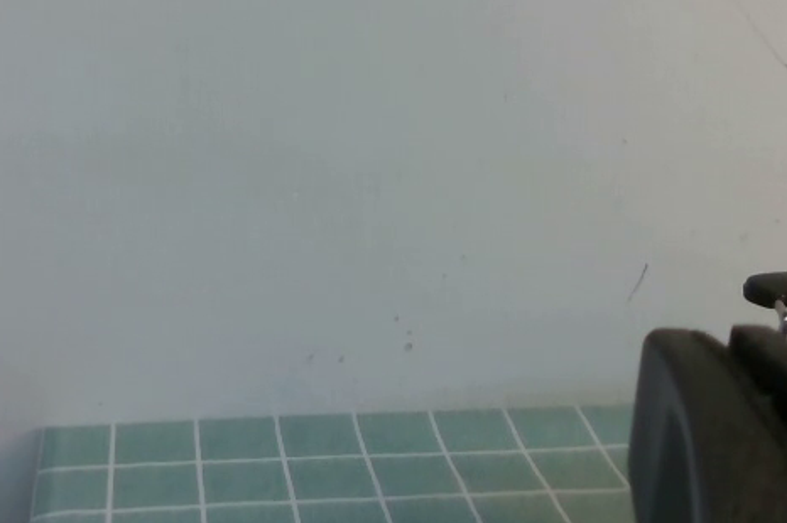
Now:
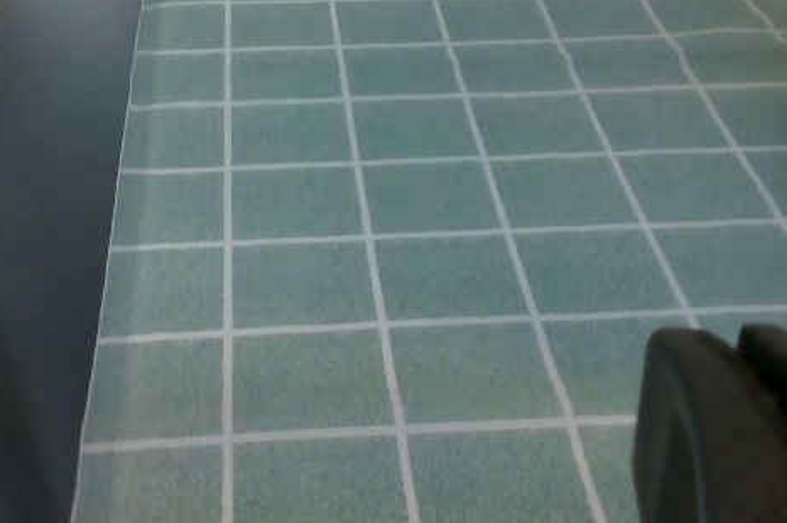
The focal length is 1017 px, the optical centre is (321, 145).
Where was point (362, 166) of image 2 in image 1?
out of view
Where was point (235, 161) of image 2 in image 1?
out of view
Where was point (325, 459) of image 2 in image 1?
out of view
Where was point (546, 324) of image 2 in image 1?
out of view
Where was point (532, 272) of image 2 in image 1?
out of view
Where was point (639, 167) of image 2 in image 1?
out of view
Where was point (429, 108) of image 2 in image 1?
out of view
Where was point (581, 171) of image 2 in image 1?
out of view
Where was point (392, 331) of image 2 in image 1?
out of view
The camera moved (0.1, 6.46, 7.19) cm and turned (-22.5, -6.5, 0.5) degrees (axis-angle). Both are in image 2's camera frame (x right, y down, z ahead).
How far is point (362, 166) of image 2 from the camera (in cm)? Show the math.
In image 1: out of view, so can't triangulate
Depth ~ 39.8 cm
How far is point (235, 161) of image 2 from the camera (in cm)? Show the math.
In image 1: out of view, so can't triangulate
Depth ~ 40.1 cm
